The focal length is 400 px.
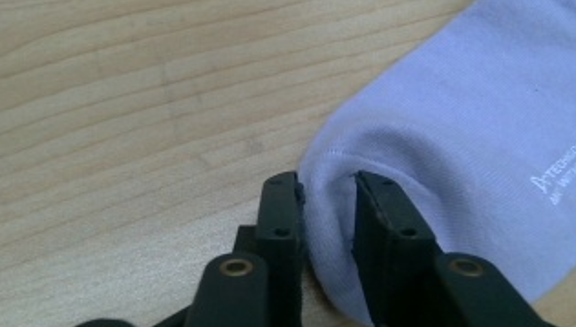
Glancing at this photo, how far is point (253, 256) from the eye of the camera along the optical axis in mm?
71

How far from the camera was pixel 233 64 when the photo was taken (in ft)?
0.435

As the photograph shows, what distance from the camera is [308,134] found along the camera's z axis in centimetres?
12.5

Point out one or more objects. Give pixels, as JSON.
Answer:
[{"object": "pale lilac cotton sock", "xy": [483, 136]}]

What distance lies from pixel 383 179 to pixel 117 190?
0.241ft

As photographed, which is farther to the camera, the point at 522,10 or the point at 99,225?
the point at 522,10

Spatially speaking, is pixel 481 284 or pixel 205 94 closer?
pixel 481 284

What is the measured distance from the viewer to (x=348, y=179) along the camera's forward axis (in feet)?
0.314

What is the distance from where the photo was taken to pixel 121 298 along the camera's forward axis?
0.331 ft

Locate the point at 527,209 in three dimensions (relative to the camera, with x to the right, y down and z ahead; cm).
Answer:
(6.8, 1.3, 11.2)

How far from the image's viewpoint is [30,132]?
116 millimetres

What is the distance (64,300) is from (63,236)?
0.67 inches

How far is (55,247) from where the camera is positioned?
104 millimetres

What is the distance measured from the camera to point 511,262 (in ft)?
0.305

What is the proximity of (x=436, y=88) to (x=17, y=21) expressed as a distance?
5.51 inches

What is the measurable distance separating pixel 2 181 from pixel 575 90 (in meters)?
0.184

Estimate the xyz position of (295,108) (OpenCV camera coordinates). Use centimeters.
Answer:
(0.2, -1.7, 12.8)

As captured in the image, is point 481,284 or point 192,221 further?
point 192,221
